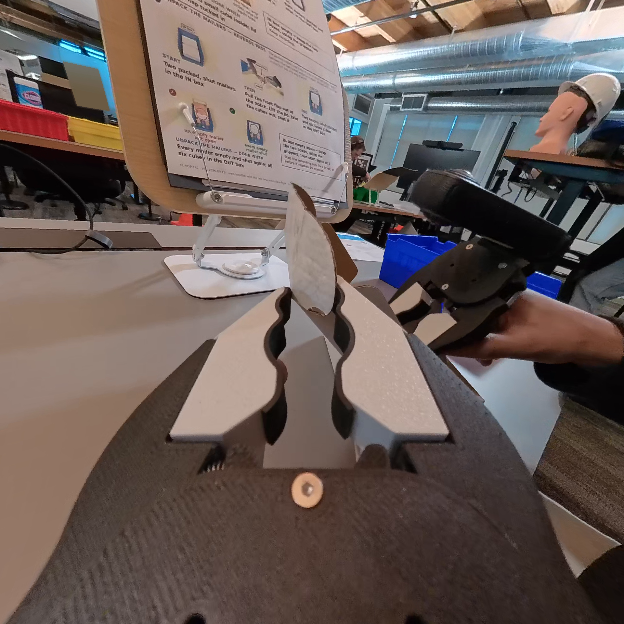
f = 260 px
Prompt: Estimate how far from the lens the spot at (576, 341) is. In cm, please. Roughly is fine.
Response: 21 centimetres from the camera.

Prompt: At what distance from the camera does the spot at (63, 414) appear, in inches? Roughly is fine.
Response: Looks like 8 inches.

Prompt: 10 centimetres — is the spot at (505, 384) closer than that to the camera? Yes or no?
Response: No

